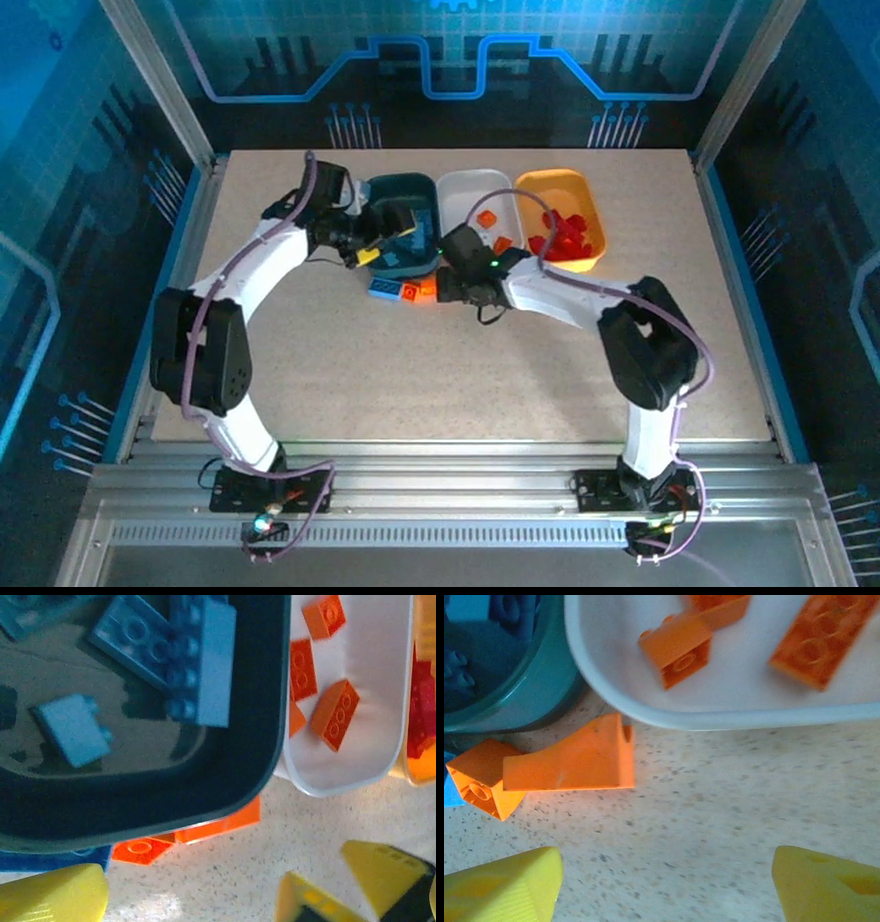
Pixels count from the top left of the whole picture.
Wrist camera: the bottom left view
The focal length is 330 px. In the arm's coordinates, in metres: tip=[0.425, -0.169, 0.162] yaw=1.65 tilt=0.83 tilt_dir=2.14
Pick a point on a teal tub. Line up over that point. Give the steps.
Teal tub: pixel (136, 804)
Going straight down, the gripper lands at: (140, 816)
Gap right in the image ≈ 0.006 m
Gap up in the image ≈ 0.001 m
Image right, in the arm's axes = (cos(yaw), sin(yaw)) = (cos(1.65), sin(1.65)) = (-0.079, 0.997)
Image up, in the arm's axes = (-sin(yaw), cos(yaw)) = (-0.997, -0.079)
Move = gap right × image right + gap up × image up = 0.006 × (-0.079, 0.997) + 0.001 × (-0.997, -0.079) = (-0.001, 0.006) m
New position = tip + move = (0.425, -0.169) + (-0.001, 0.006) = (0.424, -0.163) m
Length of the move = √((-0.001)² + 0.006²) = 0.006 m
Lined up before moving (within 0.02 m)? 0.006 < 0.02, so yes
